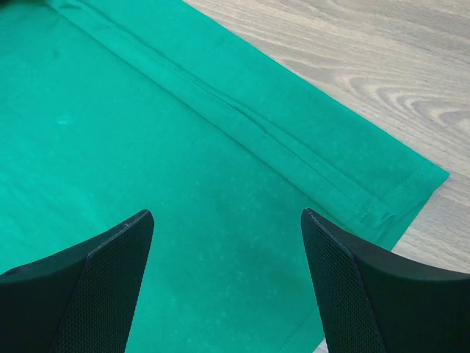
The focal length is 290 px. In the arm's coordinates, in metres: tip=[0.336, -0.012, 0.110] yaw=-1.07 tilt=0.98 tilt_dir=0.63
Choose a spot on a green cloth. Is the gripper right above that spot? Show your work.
Green cloth: at (137, 107)
Where the gripper would land: (251, 212)
Offset right in the image: about -0.105 m
Offset up in the image: about 0.098 m
Image right, in the arm's axes = (cos(yaw), sin(yaw)) = (cos(-1.07), sin(-1.07)) = (0.480, -0.877)
Image up, in the arm's axes = (-sin(yaw), cos(yaw)) = (0.877, 0.480)
Move = offset right * image right + offset up * image up = -0.105 * (0.480, -0.877) + 0.098 * (0.877, 0.480) = (0.036, 0.139) m
New position = tip + move = (0.336, -0.012) + (0.036, 0.139) = (0.372, 0.127) m
Distance to move = sqrt(0.036^2 + 0.139^2) = 0.144 m
Lined up (within 0.02 m)? 0.144 >= 0.02, so no
